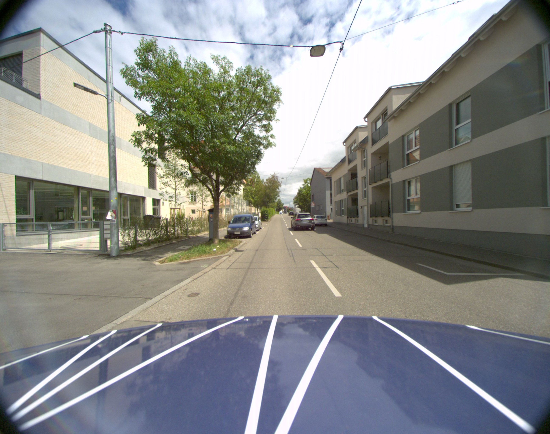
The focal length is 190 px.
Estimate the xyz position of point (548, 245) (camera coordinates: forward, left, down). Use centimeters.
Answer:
(578, -815, 77)

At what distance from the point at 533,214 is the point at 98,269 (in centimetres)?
1396

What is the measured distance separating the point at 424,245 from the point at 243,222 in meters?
12.3

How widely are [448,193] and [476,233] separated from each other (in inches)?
86.4

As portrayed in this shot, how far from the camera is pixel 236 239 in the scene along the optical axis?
14.2 meters

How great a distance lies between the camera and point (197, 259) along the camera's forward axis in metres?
7.29

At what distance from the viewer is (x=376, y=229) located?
16.1m

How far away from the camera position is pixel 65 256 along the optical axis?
8282mm

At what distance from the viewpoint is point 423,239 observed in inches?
422

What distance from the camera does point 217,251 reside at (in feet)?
27.9

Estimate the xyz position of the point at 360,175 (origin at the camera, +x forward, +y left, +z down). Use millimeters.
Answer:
(18925, -8301, -4222)

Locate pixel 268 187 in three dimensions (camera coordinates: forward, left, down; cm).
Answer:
(3954, 161, -639)

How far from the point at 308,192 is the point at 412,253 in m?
59.4

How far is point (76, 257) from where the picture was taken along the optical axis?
787cm

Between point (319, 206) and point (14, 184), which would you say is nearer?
point (14, 184)

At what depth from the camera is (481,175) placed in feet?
25.0

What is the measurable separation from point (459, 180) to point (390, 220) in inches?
220

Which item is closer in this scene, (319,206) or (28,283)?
(28,283)

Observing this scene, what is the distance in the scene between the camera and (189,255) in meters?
7.34

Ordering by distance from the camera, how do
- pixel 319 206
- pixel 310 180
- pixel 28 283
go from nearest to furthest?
pixel 28 283 < pixel 319 206 < pixel 310 180

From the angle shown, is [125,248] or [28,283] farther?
[125,248]

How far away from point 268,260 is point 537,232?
8625mm

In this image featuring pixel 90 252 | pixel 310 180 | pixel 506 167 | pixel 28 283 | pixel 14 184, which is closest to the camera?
pixel 28 283
